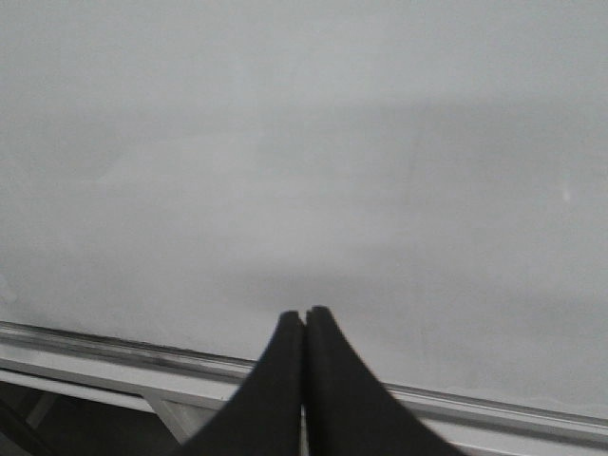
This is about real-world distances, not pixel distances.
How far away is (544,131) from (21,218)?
256 millimetres

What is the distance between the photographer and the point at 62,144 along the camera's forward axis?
208 mm

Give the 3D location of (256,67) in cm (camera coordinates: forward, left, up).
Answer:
(16.6, 1.8, 5.4)

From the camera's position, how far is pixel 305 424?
9.6 cm

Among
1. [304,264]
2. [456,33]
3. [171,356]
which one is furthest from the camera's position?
[171,356]

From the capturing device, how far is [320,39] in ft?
0.51

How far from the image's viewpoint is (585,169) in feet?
0.53

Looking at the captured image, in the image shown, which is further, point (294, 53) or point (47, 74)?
point (47, 74)

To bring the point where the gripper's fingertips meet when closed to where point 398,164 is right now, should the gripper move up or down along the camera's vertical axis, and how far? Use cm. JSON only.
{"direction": "up", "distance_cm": 5.2}

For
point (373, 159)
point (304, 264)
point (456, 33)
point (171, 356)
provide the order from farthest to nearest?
1. point (171, 356)
2. point (304, 264)
3. point (373, 159)
4. point (456, 33)

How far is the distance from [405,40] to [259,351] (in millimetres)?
199

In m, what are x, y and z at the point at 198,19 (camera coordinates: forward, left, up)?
(0.160, 0.038, 0.068)

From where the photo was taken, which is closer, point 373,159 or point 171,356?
point 373,159

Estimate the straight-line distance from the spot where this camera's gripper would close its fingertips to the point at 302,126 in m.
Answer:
0.09

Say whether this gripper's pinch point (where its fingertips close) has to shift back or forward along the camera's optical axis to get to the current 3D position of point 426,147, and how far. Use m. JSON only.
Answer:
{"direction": "forward", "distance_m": 0.056}

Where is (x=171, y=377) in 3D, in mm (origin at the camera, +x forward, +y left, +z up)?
(352, 102, -120)

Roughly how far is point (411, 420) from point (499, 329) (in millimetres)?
176

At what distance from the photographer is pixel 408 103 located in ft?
0.54

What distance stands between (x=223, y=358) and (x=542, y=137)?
0.739 feet

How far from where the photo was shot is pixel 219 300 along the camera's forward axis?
255 mm

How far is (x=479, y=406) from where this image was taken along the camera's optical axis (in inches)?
10.67

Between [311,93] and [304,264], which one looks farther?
[304,264]

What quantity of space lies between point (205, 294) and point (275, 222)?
0.07 metres

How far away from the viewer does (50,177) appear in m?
0.22

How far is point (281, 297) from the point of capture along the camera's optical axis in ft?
0.79

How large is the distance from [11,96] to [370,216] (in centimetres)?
16.0

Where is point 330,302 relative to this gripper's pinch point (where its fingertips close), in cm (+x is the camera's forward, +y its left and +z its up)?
(11.7, -1.1, -1.1)
